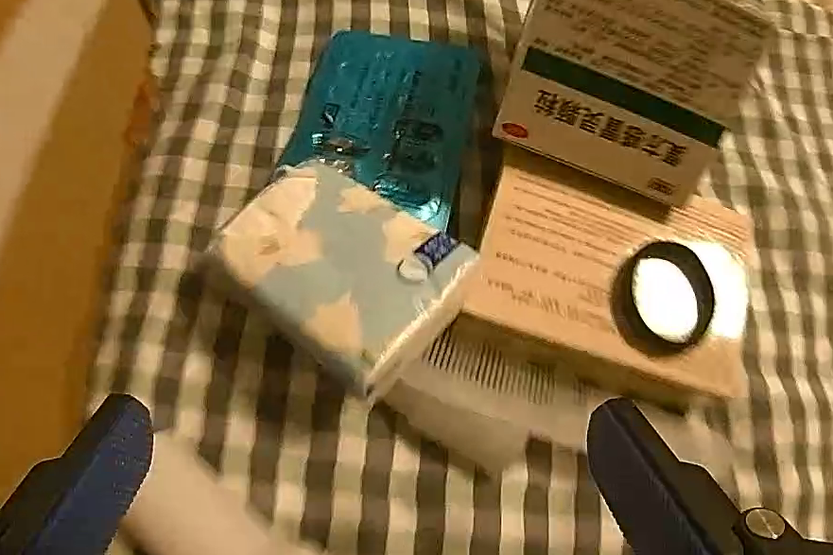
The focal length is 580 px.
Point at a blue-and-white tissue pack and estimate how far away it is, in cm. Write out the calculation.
Position in the image: (344, 265)
Edge pixels: (287, 336), (393, 206)
Size in pixels = √((393 - 287)² + (336 - 206)²) = 168 px
Actual size ≈ 5.0 cm
Depth = focal length × actual size / size in pixels = 580 × 5.0 / 168 = 17.3 cm
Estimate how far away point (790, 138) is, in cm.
22.7
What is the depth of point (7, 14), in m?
0.11
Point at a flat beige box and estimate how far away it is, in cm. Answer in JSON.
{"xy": [579, 275], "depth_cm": 17.8}
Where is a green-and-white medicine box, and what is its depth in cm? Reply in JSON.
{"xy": [626, 68], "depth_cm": 15.9}
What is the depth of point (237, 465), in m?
0.17
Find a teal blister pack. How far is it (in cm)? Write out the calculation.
Position in the image: (391, 115)
Edge pixels: (304, 88), (478, 148)
Size in pixels = √((478 - 304)² + (148 - 88)²) = 184 px
Actual size ≈ 7.6 cm
Depth = focal length × actual size / size in pixels = 580 × 7.6 / 184 = 24.0 cm
